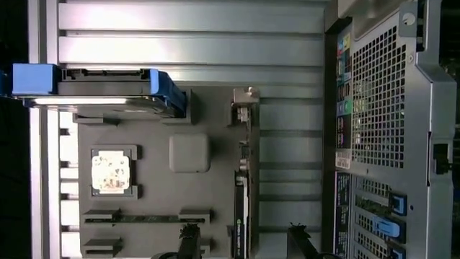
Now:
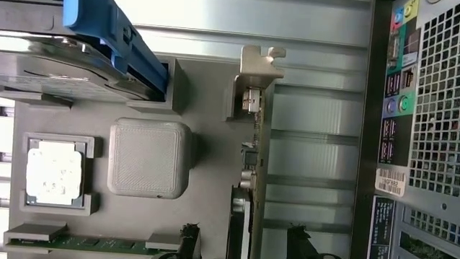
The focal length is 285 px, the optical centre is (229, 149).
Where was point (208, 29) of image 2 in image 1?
[209, 62]
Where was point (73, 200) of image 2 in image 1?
[124, 190]
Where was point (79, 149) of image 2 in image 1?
[126, 154]
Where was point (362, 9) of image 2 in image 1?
[317, 39]
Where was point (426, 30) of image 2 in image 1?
[354, 58]
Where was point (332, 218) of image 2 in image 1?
[308, 190]
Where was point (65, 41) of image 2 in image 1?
[146, 98]
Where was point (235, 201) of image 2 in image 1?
[237, 179]
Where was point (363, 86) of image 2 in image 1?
[322, 94]
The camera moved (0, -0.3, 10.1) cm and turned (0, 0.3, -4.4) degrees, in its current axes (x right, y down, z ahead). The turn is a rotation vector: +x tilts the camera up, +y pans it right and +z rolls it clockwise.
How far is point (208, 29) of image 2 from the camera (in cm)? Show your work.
Same point in image 1: (209, 62)
Lens distortion: small
Without the rotation = (209, 62) rotated by (0, -0.3, 4.4) degrees = (214, 61)
Shift in y = 61 - 29 = 32 px
Pixels from centre = 61 - 149 = -88 px
Depth = (focal length * move down - pixels from centre * move ahead) / shift = (285 * (-0.3) - (-88) * 10.1) / 32 = (-85.5 - (-888.8)) / 32 = 803.3 / 32 = 25.1 cm
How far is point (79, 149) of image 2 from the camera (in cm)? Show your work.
Same point in image 1: (126, 154)
Lens distortion: small
Without the rotation = (126, 154) rotated by (0, -0.3, 4.4) degrees = (124, 146)
Shift in x = 124 - 79 = 45 px
Pixels from centre = 124 - 229 = -105 px
Depth = (focal length * move right - pixels from centre * move ahead) / shift = (285 * 0 - (-105) * 10.1) / 45 = (0 - (-1060.5)) / 45 = 1060.5 / 45 = 23.6 cm
